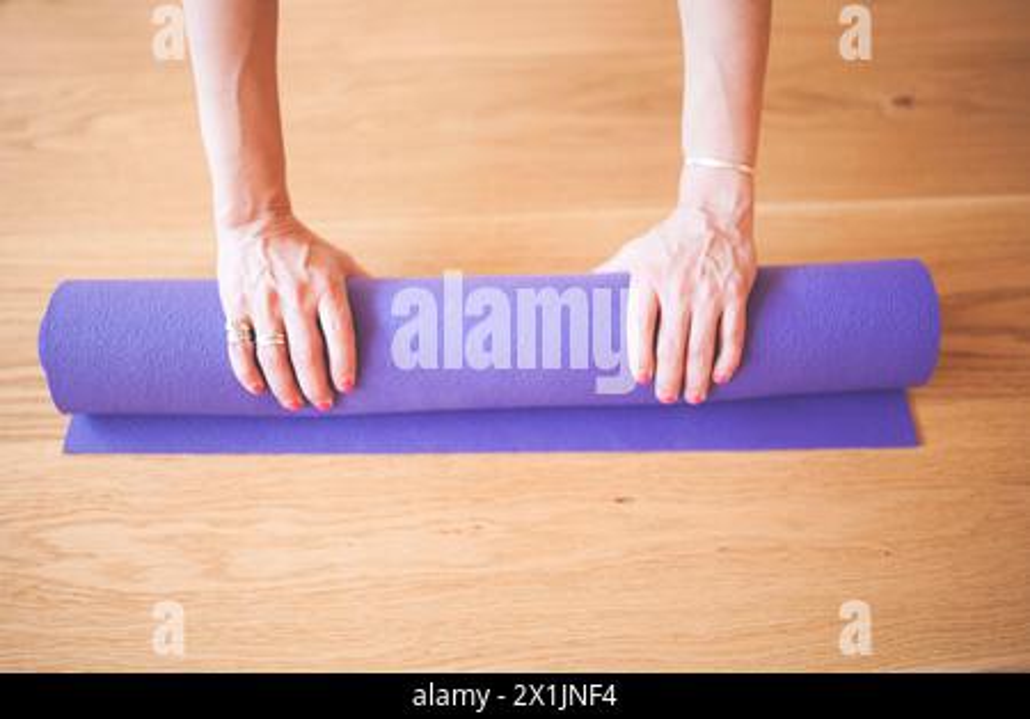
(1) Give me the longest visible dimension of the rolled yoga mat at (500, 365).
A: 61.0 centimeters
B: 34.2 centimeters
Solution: A
